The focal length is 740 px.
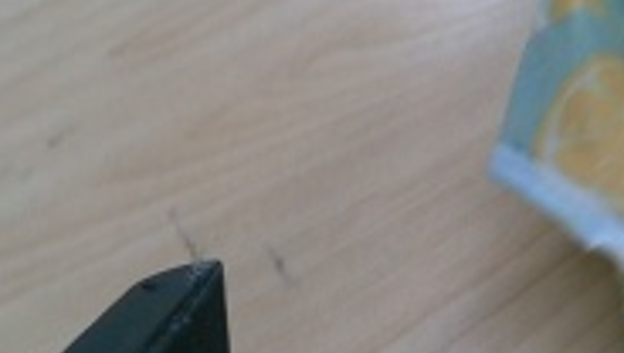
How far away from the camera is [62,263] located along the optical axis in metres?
0.244

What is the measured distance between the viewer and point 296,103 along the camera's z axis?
0.262 m

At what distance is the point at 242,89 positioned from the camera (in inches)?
10.66

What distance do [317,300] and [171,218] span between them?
59 mm

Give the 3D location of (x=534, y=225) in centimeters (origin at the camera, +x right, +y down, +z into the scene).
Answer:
(6.6, 1.4, 21.4)

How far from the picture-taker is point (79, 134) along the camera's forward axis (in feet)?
0.902

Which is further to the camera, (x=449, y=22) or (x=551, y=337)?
(x=449, y=22)

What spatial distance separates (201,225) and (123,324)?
0.514 feet

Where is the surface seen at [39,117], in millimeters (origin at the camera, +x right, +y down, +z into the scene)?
(-97, -20, 284)

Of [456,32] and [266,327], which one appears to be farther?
[456,32]

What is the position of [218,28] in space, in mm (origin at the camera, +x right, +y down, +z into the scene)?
(-34, -54, 292)

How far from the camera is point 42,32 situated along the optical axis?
1.022 ft

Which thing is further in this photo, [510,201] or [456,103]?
[456,103]

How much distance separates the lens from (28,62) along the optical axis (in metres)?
0.303

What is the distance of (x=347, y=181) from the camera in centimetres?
23.8

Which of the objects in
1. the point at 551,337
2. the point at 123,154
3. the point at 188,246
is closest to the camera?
the point at 551,337

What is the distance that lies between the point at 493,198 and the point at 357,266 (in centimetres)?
4.7

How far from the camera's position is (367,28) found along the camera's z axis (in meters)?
0.276

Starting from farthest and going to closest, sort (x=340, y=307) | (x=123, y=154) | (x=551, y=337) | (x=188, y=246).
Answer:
(x=123, y=154) → (x=188, y=246) → (x=340, y=307) → (x=551, y=337)

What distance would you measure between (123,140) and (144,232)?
4.1cm

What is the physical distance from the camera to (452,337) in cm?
19.9

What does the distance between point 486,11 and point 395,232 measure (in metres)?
0.097
